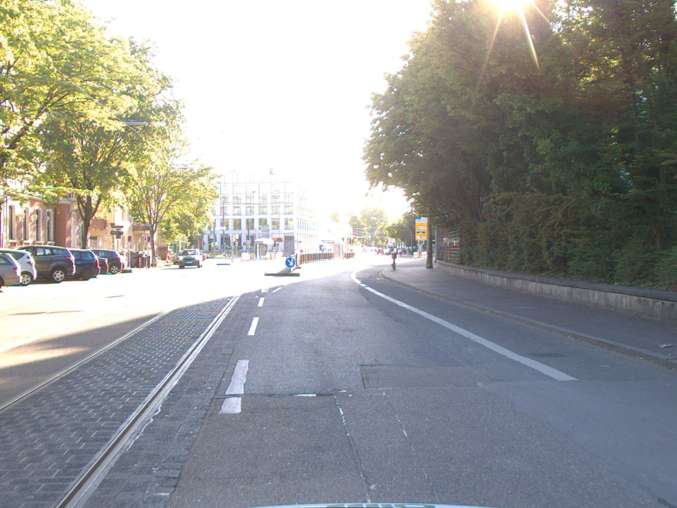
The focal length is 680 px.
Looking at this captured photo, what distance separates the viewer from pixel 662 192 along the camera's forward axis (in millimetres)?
14505

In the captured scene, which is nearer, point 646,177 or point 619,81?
point 619,81

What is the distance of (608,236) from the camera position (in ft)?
61.7

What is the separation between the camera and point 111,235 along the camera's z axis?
6888 cm

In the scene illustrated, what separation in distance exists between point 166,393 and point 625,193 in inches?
439

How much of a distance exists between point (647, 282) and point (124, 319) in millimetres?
12013

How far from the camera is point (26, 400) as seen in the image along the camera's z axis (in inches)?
289

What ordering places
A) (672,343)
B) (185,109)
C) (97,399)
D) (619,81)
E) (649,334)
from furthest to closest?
(185,109) → (619,81) → (649,334) → (672,343) → (97,399)

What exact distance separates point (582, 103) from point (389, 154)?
16.8m

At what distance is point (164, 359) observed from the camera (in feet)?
32.4

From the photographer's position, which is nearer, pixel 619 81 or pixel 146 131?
pixel 619 81

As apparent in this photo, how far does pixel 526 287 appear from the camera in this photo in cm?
2264

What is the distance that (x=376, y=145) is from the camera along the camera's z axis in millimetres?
33446

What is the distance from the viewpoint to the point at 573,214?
19821 mm

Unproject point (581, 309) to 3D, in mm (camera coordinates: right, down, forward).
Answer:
(5791, 1254, 16250)

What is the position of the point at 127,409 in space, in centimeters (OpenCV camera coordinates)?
(-207, 145, 672)

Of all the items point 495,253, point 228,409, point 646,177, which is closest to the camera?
point 228,409

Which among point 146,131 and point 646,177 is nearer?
point 646,177

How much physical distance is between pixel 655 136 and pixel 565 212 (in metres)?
5.43

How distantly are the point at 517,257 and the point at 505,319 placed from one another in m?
10.8

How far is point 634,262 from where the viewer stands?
55.9 ft

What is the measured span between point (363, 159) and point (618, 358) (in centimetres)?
2406

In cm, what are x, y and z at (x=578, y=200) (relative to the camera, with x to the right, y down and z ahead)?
(611, -129, 1736)
